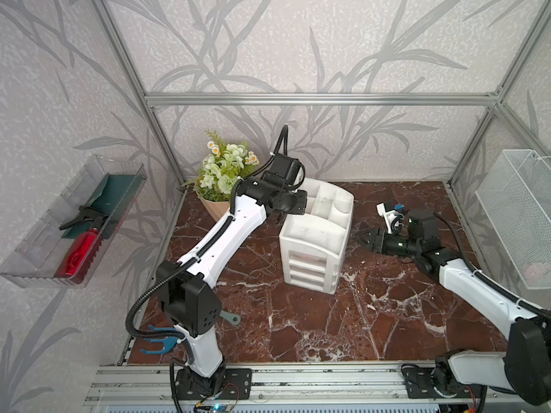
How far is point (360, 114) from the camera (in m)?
1.037
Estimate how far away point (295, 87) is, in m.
0.955
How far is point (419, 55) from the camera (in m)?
0.877
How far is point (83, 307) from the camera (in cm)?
73.5
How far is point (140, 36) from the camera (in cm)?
82.3
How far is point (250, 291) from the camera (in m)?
0.918
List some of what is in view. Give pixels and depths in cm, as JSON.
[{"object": "black clamp in tray", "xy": [97, 218], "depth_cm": 66.6}, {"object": "green card in tray", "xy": [117, 191], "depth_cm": 77.5}, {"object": "red brush in tray", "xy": [75, 265], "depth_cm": 56.6}]
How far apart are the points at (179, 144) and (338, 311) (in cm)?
86.0
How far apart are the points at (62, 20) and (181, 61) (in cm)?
28.7
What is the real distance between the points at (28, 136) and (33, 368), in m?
0.483
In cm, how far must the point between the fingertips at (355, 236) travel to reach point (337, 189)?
15.5
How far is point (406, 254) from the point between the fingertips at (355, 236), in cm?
15.5
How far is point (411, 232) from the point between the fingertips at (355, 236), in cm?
17.8
